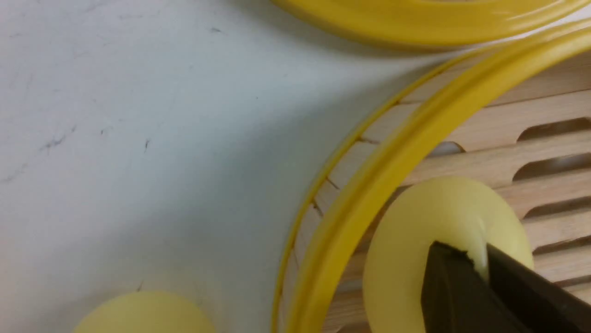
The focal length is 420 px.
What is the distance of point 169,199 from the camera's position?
163 mm

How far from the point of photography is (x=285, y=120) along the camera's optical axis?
16.4 centimetres

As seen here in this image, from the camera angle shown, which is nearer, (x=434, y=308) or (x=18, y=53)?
(x=434, y=308)

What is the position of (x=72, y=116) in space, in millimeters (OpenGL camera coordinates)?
(-84, 21, -157)

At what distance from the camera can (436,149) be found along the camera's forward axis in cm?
13.7

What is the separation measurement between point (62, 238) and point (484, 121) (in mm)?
158

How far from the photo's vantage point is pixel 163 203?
16.3cm

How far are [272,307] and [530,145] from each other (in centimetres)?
11.3

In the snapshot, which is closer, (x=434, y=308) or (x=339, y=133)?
(x=434, y=308)

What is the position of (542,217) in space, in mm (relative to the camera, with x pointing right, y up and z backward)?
(83, -16, -143)

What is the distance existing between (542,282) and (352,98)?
0.313 feet

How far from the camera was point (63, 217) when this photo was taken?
6.29 inches

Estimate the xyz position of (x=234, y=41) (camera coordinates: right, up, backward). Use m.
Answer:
(-0.024, 0.050, -0.160)

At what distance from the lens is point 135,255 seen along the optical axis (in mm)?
164

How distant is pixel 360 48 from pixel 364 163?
72 mm

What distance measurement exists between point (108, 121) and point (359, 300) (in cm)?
11.3

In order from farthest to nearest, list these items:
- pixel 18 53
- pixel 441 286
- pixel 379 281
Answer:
pixel 18 53 > pixel 379 281 > pixel 441 286

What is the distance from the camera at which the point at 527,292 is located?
0.091 metres

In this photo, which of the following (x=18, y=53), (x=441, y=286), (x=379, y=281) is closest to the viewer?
(x=441, y=286)

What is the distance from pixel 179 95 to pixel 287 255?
0.075 meters

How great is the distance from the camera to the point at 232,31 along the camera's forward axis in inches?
6.27

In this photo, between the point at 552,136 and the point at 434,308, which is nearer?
the point at 434,308

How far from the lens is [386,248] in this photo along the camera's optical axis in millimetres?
121
